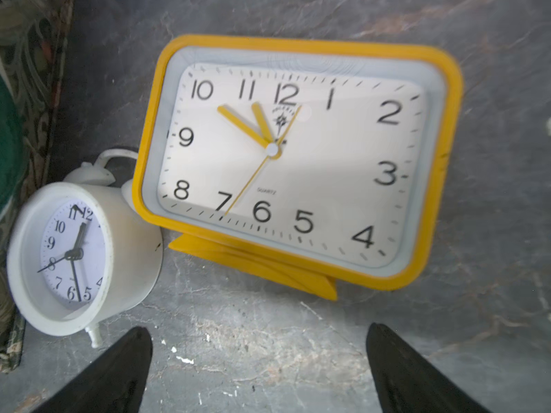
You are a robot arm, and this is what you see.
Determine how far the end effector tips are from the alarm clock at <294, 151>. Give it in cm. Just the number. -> 8.3
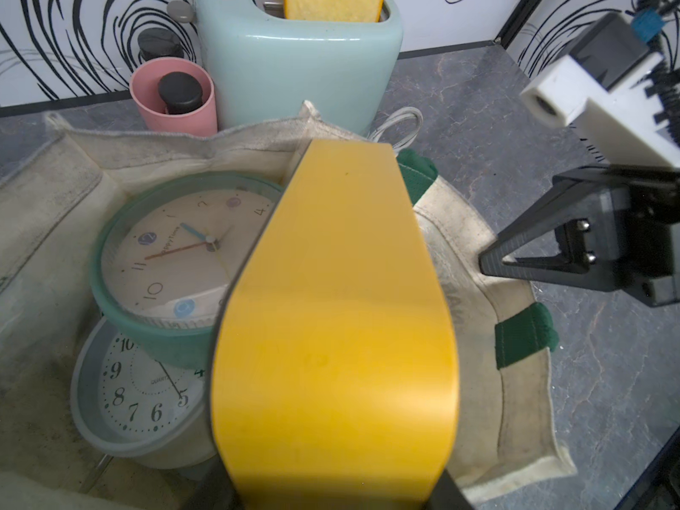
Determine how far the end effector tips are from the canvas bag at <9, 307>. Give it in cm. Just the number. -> 15.1
